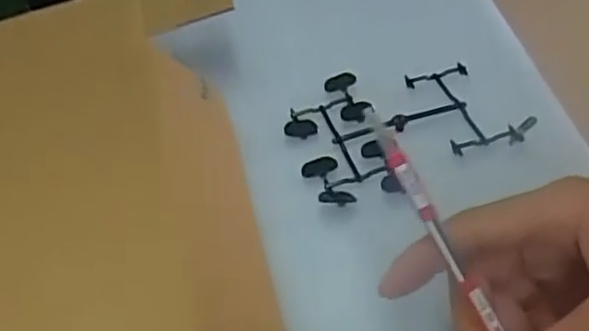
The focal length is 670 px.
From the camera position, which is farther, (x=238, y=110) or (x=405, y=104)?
(x=238, y=110)

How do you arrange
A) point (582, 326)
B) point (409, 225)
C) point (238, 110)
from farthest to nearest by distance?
point (238, 110) → point (409, 225) → point (582, 326)

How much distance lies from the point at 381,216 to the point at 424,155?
4.7cm

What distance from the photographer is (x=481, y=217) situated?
262mm

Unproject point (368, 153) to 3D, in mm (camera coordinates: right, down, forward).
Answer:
(40, -6, 369)

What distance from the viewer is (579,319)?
0.818 ft

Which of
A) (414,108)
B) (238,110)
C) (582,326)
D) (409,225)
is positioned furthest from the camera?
(238,110)

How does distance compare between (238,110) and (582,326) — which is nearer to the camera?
(582,326)

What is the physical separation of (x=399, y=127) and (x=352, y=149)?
30 millimetres

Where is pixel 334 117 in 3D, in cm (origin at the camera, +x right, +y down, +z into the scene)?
(2.3, -2.8, 39.6)

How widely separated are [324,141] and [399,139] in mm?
41

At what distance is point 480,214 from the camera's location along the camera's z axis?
10.33 inches

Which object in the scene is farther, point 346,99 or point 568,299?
point 346,99

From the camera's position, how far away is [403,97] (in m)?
0.396

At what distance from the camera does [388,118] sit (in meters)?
0.383

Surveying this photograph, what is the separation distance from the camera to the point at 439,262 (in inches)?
10.41

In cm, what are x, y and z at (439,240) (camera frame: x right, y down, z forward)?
(5.5, 2.8, 25.7)

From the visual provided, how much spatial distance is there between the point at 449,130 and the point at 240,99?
15.0 cm

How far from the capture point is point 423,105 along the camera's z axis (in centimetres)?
39.0

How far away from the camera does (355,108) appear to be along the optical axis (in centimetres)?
38.9

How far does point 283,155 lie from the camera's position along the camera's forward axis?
1.226ft

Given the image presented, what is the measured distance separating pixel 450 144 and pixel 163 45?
17.5 cm

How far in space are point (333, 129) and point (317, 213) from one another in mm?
61
